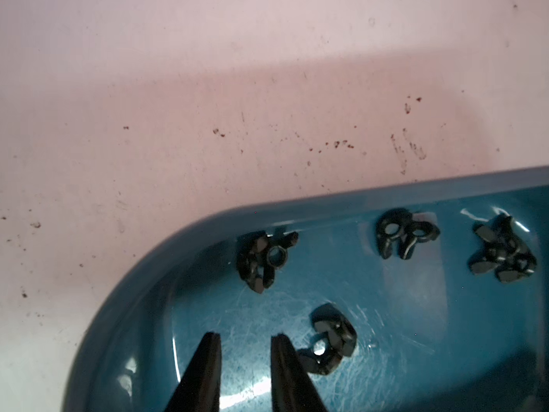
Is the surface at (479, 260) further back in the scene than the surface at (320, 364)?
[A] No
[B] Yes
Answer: B
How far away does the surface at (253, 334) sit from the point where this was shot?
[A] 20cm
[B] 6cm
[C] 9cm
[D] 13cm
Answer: D
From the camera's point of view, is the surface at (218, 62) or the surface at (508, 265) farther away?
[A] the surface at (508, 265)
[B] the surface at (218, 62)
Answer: A
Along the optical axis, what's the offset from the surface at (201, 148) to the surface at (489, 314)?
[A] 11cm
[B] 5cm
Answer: B
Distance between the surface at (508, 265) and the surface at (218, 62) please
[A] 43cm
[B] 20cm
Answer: B
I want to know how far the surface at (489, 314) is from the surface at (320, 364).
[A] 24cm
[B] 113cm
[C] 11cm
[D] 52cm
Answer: C
